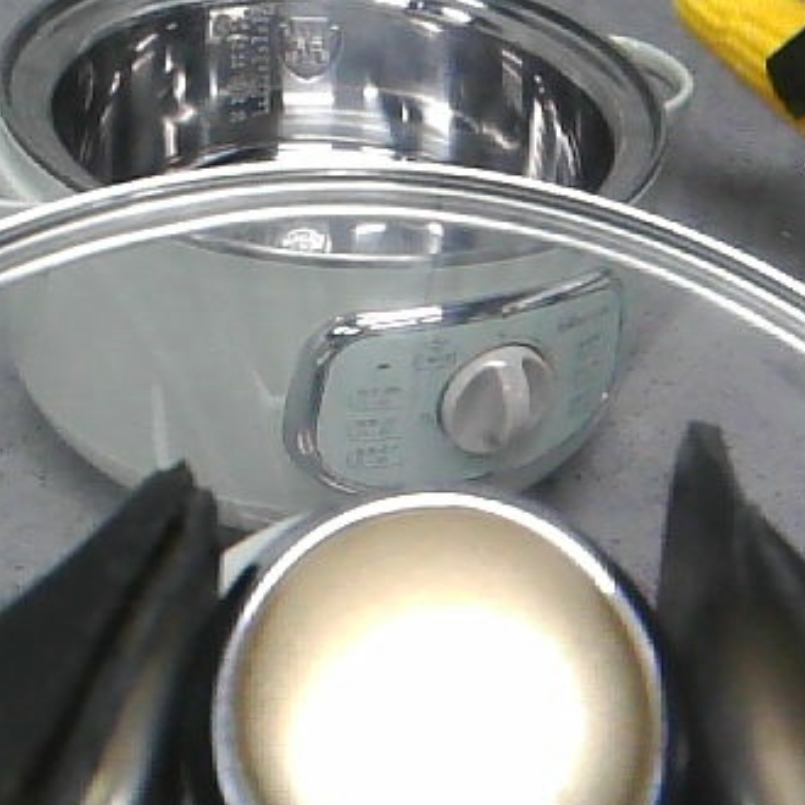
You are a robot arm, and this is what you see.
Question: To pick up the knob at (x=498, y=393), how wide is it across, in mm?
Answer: Around 38 mm.

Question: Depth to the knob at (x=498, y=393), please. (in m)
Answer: Around 0.370 m.

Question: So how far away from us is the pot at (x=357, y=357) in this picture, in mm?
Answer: Around 353 mm.

